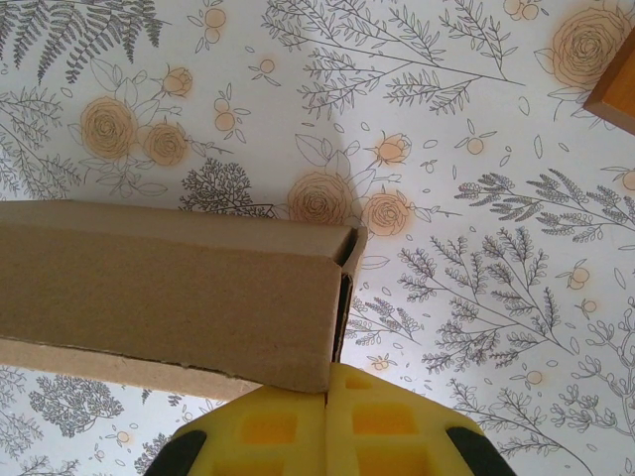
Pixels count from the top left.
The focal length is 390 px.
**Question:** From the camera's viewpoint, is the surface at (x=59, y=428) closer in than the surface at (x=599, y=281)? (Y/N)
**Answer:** N

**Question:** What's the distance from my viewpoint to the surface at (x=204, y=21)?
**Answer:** 234mm

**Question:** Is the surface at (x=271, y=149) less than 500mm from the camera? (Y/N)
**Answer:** Y

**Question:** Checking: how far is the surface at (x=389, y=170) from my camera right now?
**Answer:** 233mm

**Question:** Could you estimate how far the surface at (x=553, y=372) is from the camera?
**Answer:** 239mm

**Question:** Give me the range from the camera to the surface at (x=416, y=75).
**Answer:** 223mm

